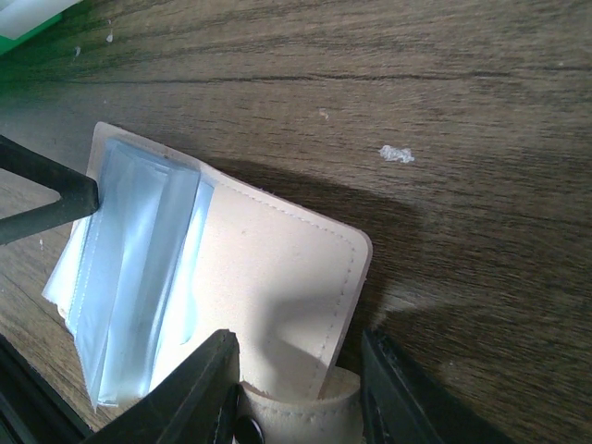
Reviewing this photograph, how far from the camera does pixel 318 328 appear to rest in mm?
91

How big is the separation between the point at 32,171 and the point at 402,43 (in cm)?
15.0

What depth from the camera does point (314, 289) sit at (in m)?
0.09

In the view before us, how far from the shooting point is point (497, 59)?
0.263 ft

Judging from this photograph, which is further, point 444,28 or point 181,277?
point 181,277

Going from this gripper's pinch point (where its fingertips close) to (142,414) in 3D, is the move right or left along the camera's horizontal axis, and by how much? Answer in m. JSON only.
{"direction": "left", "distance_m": 0.025}

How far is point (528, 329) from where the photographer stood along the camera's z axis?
0.08 metres

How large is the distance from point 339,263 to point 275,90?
6.3cm

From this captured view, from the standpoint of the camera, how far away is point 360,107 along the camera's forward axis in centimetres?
10.0

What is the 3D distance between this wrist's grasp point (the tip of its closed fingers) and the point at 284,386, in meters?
0.01

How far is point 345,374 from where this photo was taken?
0.309ft

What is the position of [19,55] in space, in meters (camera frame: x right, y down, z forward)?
(-0.185, -0.113, 0.241)

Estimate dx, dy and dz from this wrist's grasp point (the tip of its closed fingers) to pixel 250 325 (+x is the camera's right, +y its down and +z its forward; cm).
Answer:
(-1.4, -0.4, 1.0)

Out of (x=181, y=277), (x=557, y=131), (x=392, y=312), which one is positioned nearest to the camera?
(x=557, y=131)

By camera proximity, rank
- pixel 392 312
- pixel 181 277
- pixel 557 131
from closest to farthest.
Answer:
pixel 557 131, pixel 392 312, pixel 181 277

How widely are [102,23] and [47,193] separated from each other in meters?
0.10

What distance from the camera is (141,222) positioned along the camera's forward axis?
0.13 metres

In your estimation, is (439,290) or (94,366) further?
(94,366)

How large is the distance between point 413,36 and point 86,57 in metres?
0.18

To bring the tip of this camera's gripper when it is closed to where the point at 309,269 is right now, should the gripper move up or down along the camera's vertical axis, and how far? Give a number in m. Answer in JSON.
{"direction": "up", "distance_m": 0.022}

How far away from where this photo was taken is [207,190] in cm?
11.9

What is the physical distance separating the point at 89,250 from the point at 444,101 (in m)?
0.15

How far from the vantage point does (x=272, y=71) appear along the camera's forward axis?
117 mm

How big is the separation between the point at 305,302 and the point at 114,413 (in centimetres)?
14.3

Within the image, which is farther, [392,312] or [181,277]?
[181,277]

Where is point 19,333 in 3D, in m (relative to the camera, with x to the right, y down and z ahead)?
(-0.189, 0.077, 0.246)

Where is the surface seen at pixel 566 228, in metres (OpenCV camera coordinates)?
(0.056, 0.001, 0.073)
